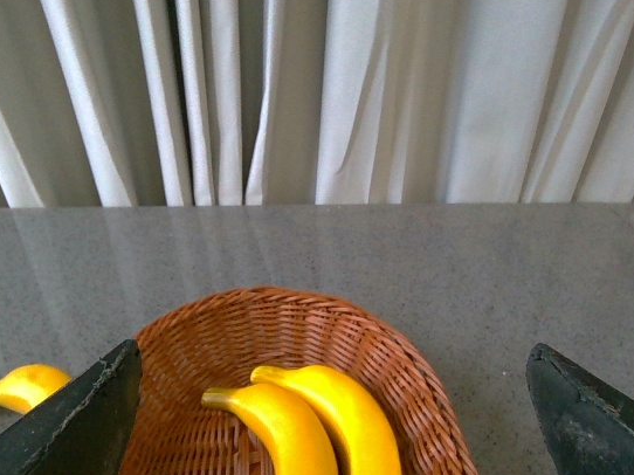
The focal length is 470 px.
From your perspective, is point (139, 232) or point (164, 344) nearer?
point (164, 344)

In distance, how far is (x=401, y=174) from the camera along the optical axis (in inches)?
25.17

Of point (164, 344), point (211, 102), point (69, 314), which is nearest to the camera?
point (164, 344)

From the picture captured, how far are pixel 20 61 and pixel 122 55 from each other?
13.5 centimetres

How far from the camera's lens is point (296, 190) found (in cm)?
66.9

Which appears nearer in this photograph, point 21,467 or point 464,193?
point 21,467

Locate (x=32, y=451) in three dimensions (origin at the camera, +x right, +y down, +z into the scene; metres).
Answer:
(-0.041, 0.030, 0.063)

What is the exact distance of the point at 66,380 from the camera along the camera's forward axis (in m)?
0.342

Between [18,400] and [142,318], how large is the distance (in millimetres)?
136

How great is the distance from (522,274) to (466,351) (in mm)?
152

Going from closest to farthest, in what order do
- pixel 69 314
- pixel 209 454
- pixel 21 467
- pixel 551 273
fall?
pixel 21 467 → pixel 209 454 → pixel 69 314 → pixel 551 273

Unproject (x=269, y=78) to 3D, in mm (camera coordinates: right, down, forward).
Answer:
(-57, -189, 558)

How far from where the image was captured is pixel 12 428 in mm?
67

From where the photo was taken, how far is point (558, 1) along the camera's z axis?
50.1cm

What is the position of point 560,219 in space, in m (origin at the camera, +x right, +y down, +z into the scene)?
(0.326, -0.024, 0.636)

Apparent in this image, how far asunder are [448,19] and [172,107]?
1.144 ft

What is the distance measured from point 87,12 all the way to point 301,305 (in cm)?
43.9

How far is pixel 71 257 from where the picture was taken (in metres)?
0.545

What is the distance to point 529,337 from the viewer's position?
1.452ft

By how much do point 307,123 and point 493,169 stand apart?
25.5cm

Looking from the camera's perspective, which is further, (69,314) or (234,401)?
(69,314)

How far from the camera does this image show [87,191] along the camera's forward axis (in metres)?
0.689

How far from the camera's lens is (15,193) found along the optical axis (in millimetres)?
648
